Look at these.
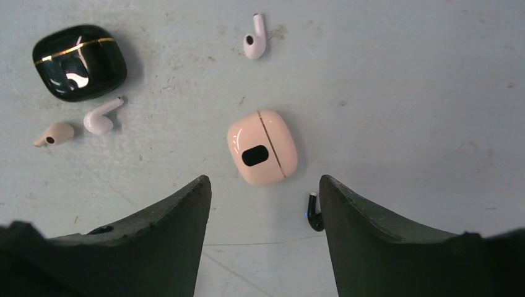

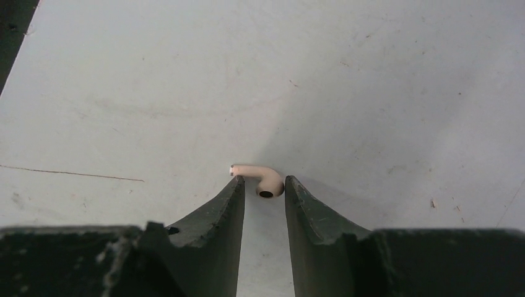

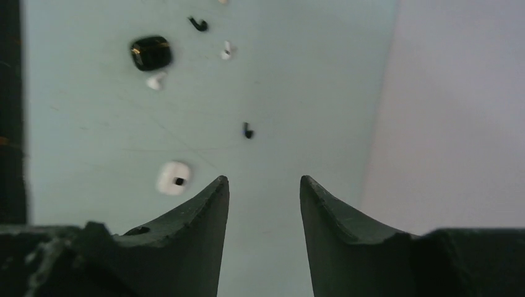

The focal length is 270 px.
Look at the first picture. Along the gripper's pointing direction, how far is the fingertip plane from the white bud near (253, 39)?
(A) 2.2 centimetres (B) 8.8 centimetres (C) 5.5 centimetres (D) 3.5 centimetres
B

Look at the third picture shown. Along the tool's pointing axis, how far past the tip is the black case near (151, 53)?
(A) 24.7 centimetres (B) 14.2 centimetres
A

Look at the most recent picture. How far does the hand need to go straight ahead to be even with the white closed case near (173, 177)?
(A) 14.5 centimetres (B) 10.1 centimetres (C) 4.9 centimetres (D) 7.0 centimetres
A

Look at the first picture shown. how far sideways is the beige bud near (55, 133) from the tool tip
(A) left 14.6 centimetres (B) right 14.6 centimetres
A

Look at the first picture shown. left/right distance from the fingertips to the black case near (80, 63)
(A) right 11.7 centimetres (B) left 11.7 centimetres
B

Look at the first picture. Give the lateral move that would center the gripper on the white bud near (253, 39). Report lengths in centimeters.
Left 0.6 centimetres.

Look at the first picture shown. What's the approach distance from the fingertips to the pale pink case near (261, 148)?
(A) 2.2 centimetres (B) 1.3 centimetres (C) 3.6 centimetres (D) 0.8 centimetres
C

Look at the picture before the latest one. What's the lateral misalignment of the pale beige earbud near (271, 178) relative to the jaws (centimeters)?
Right 0.5 centimetres.

